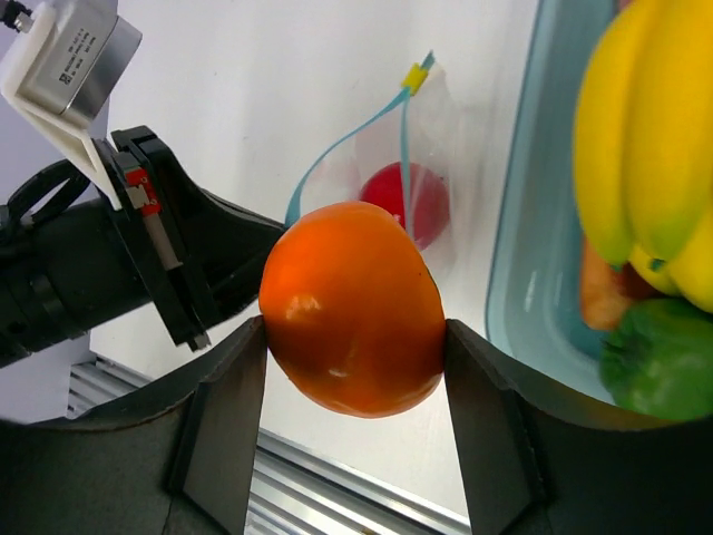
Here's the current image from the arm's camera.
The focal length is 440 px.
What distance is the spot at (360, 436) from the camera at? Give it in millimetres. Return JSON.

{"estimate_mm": 446}

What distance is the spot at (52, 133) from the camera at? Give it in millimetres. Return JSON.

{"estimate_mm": 147}

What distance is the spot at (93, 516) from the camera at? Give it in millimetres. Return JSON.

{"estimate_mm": 56}

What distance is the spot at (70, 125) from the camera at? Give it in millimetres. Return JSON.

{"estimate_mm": 154}

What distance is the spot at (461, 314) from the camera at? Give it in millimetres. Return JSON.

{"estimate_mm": 390}

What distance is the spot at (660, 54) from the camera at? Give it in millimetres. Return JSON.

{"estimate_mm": 198}

